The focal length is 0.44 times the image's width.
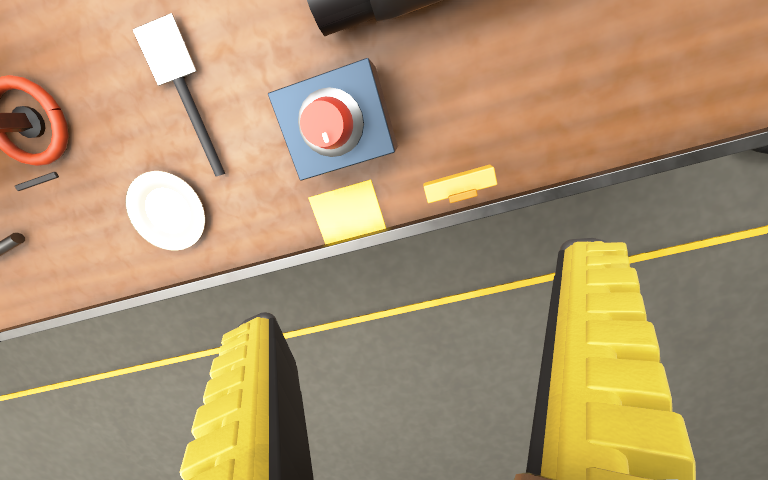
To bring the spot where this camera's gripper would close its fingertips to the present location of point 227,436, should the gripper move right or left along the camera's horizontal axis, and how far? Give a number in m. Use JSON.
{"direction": "left", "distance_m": 0.048}

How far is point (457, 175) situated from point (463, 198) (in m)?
0.031

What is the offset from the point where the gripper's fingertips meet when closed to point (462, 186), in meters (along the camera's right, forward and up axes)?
(0.087, 0.312, 0.095)

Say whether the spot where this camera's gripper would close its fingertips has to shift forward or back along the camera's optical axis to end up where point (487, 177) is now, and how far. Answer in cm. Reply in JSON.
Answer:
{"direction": "forward", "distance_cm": 30.6}

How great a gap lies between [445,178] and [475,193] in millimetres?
43

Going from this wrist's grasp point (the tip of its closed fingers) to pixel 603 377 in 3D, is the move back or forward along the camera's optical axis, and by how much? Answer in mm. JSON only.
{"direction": "back", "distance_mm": 72}

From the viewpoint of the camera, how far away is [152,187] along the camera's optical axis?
1.958 feet

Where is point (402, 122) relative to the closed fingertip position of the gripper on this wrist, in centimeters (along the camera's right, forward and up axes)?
(1.6, 39.9, 20.5)

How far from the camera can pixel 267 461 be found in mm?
74

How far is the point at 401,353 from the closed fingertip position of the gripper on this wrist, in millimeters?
1637

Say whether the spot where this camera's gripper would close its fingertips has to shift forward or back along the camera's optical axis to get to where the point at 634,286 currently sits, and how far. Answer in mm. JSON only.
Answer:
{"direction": "back", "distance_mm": 49}

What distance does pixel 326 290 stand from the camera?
1611 millimetres

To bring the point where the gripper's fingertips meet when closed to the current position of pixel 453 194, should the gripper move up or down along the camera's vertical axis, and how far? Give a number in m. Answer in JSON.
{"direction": "up", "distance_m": 0.085}

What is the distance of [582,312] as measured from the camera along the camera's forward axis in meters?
0.085

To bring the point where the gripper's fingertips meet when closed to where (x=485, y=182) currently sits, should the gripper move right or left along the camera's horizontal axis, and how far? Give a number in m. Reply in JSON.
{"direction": "right", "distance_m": 0.115}

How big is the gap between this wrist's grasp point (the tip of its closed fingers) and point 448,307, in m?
1.501

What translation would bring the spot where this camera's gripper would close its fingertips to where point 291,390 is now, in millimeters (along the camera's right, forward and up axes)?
(-42, -23, -21)

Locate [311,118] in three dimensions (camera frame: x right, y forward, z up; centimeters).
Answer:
(-8.5, 41.6, 14.2)

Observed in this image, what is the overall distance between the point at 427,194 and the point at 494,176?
0.085m

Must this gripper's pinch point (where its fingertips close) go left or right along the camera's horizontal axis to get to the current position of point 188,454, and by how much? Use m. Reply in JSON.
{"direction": "left", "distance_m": 0.056}
